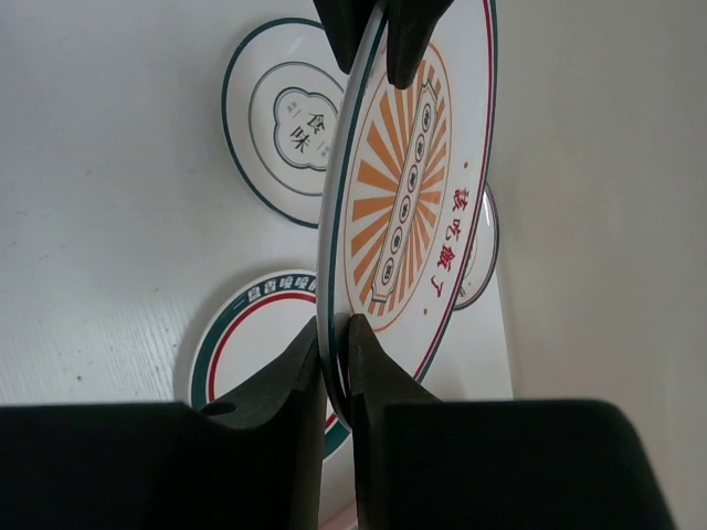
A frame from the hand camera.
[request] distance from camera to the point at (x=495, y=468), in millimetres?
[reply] Maybe 31 millimetres.
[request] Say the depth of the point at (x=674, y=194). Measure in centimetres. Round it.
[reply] Estimated at 42 centimetres.
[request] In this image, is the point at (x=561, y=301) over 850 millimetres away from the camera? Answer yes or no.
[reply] no
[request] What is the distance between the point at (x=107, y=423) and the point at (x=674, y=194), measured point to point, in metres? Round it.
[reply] Somewhere around 0.51 metres.
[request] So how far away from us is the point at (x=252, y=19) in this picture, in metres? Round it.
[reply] 0.35 metres, roughly.
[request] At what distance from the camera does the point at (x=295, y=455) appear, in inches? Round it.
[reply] About 2 inches from the camera.
